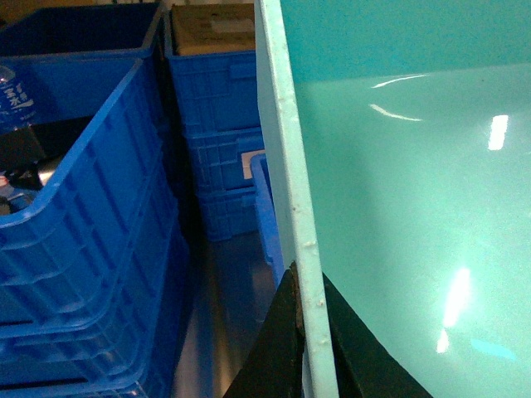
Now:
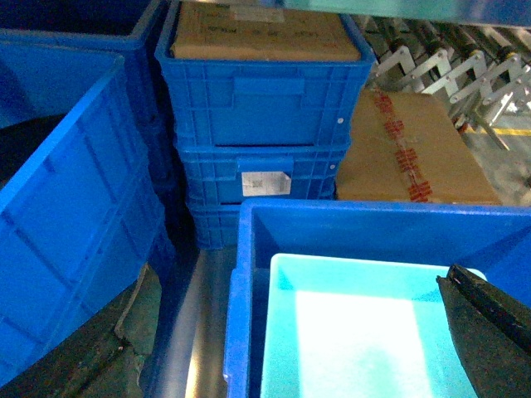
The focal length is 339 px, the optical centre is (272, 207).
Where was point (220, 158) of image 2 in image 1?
[223, 142]
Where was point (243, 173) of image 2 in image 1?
[243, 154]
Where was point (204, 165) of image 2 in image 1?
[210, 150]
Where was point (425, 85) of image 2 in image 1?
hidden
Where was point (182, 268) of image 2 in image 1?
[197, 259]
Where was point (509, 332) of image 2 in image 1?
on the gripper
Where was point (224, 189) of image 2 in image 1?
[227, 174]
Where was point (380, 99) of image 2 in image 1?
hidden
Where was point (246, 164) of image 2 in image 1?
[246, 143]
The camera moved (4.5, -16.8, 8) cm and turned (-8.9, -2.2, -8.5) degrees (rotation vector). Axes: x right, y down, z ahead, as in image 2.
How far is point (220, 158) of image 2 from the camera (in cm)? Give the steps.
In image 1: (223, 142)
Lens distortion: small
Corrected for the turn = (223, 142) rotated by (8.9, 2.2, 8.5) degrees = (249, 80)
Shift in y = 80 - 158 = -78 px
Pixels from centre = 80 - 207 = -127 px
Depth = (focal length * move down - pixels from centre * move ahead) / shift = (339 * (-16.8) - (-127) * 8) / (-78) = (-5695.2 - (-1016)) / (-78) = -4679.2 / (-78) = 60.0 cm
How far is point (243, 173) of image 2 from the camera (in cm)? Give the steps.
In image 1: (243, 154)
Lens distortion: small
Corrected for the turn = (243, 154) rotated by (8.9, 2.2, 8.5) degrees = (268, 96)
Shift in y = 96 - 173 = -77 px
Pixels from centre = 96 - 207 = -111 px
Depth = (focal length * move down - pixels from centre * move ahead) / shift = (339 * (-16.8) - (-111) * 8) / (-77) = (-5695.2 - (-888)) / (-77) = -4807.2 / (-77) = 62.4 cm
